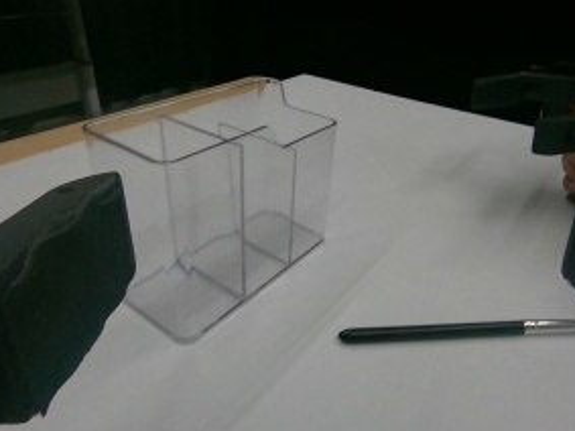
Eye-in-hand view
Input: does the box near 212,198 exceed 100 millimetres in distance from the camera
(Y/N)
Output: Y.
Input: does the pen near 466,330 exceed 580 millimetres in distance from the camera
(Y/N)
Output: N.
Input: does point 391,188 exceed 920 millimetres in distance from the camera
(Y/N)
Output: N.
Input: does point 338,368 exceed 400 millimetres in distance from the camera
(Y/N)
Output: N.
Input: does point 439,247 exceed 200 millimetres in distance from the camera
(Y/N)
Output: Y.
Input: does point 275,88 exceed 650 millimetres in distance from the camera
(Y/N)
Output: N.
Input: How far is point 51,202 from me, looking through this camera (millimetres)? Reply in plain English.
Output: Along the camera's viewing axis, point 51,202 is 69 millimetres out.
Input: distance from camera to point 55,116 (millimetres)? Reply in plain English.
Output: The estimated depth of point 55,116 from the camera is 2060 millimetres.
